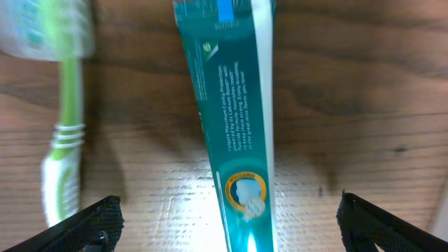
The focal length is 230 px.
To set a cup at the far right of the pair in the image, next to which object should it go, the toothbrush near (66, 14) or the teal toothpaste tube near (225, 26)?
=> the teal toothpaste tube
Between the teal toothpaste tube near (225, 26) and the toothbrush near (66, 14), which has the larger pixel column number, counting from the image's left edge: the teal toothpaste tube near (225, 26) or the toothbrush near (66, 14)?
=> the teal toothpaste tube
